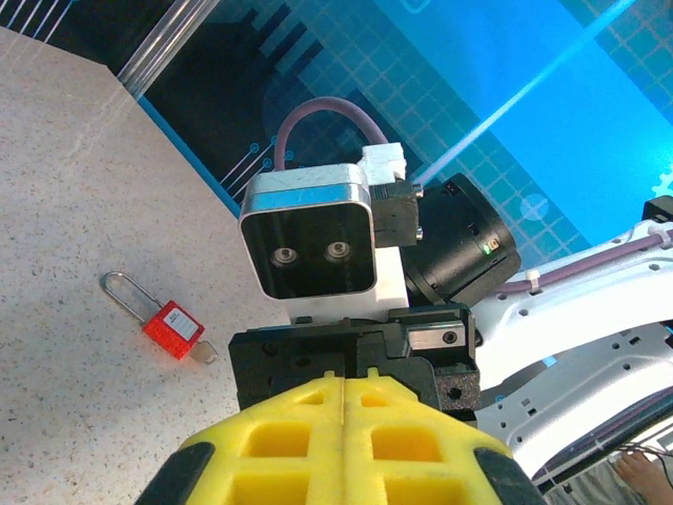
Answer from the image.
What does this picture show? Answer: A robot gripper with yellow fingers is held over a speckled pale surface where a small padlock lies.
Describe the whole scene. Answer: A gripper with yellow fingers and a two-lens camera-like unit reaches in over a speckled pale tabletop. A red padlock with a white label and a key lies on the table to the left. Behind are a blue, grid-patterned backdrop and white robot-like parts, with part of a person's arm at the lower right.
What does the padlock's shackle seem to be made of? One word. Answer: Metal
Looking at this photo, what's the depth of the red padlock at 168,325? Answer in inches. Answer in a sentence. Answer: It's roughly 14.8 inches from the lens.
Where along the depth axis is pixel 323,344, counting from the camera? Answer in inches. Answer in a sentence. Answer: Its depth is about 6.3 inches.
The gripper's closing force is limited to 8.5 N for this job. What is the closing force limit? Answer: 8.5 N
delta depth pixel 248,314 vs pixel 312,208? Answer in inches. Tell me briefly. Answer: 16.0 inches more distance.
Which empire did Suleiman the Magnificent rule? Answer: The Ottoman Empire
